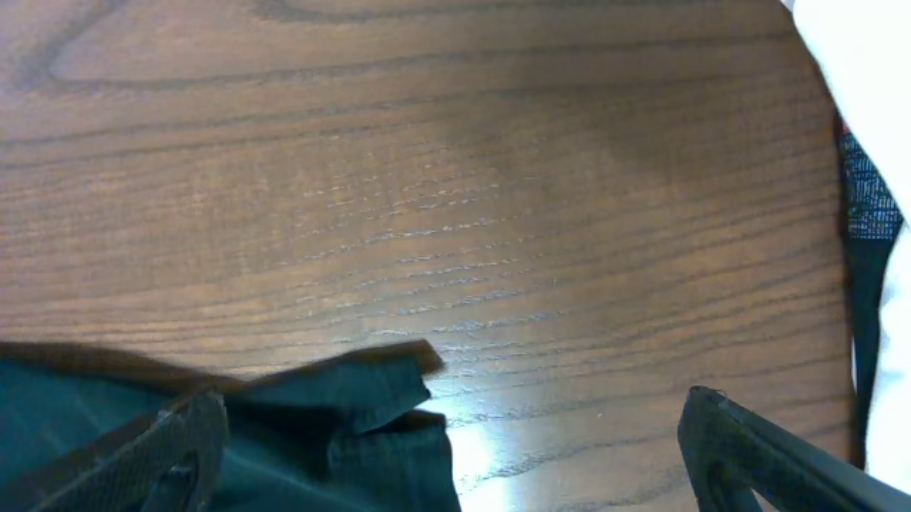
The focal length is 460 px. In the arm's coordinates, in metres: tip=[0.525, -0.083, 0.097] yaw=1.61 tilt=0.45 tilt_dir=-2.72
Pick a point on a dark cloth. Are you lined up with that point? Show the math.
Dark cloth: at (333, 448)
Going straight down, the gripper lands at: (494, 332)
Offset right in the image ≈ -0.074 m
Offset up in the image ≈ -0.058 m
Image right, in the arm's axes = (cos(yaw), sin(yaw)) = (cos(1.61), sin(1.61)) = (-0.039, 0.999)
Image up, in the arm's axes = (-sin(yaw), cos(yaw)) = (-0.999, -0.039)
Move = offset right × image right + offset up × image up = -0.074 × (-0.039, 0.999) + (-0.058) × (-0.999, -0.039) = (0.061, -0.072) m
New position = tip + move = (0.525, -0.083) + (0.061, -0.072) = (0.586, -0.155) m
Distance to move = √(0.061² + (-0.072)²) = 0.094 m
Lined up (within 0.02 m)? 0.094 ≥ 0.02, so no
